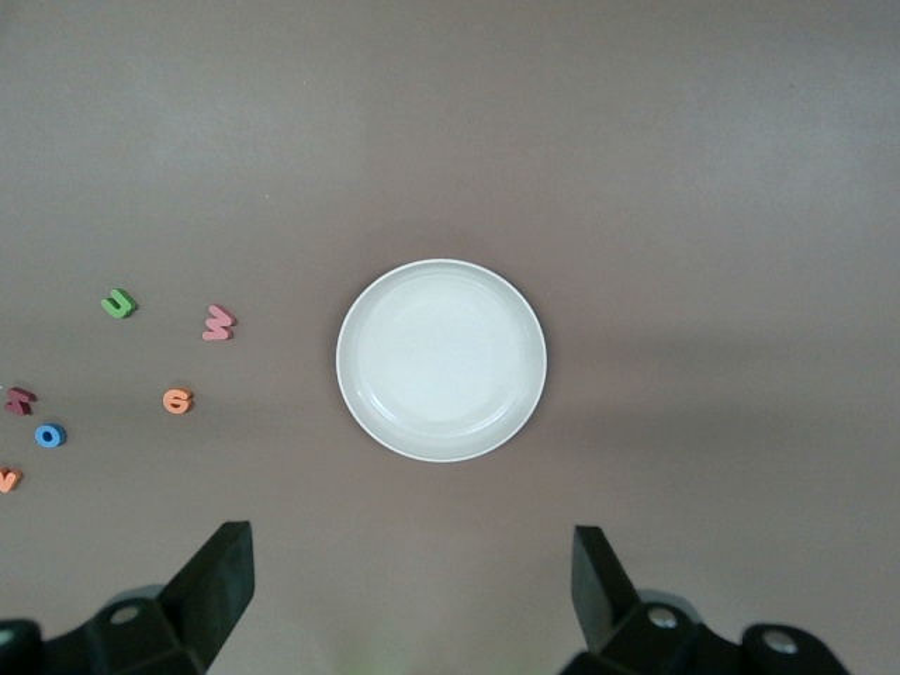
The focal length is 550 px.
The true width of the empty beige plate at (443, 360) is 198 millimeters.
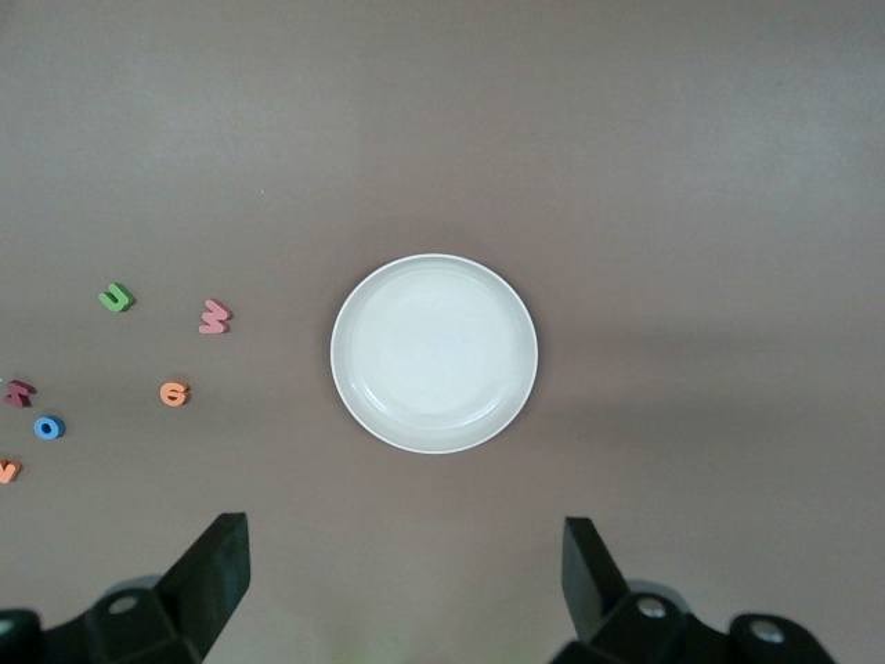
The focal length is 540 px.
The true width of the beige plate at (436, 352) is 199 millimeters.
